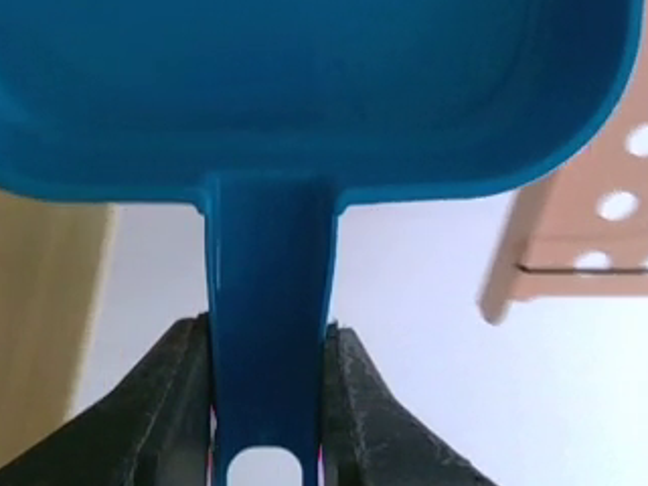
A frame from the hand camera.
The surface at column 592, row 96 appears at a camera distance of 5.5in.
Seen from the camera, the surface at column 444, row 246 lies at a depth of 30.5in.
The surface at column 322, row 104 lies at roughly 5.8in from the camera.
From the surface at column 73, row 130 to the surface at column 592, row 96 it is 3.4in.
Of the surface at column 563, row 268 and the surface at column 73, row 130, the one sitting further away is the surface at column 563, row 268.
The distance separating the surface at column 563, row 268 and the surface at column 646, row 363 is roughly 15.6in.
Relative to the camera, the surface at column 646, row 363 sits at a depth of 33.1in.
In camera coordinates, the surface at column 223, row 341 has a depth of 5.3in.
